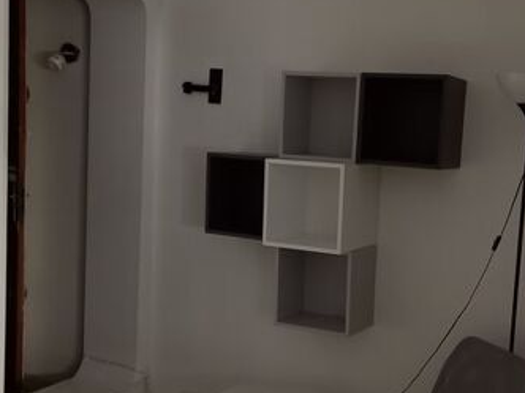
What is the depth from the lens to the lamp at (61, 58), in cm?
380.3
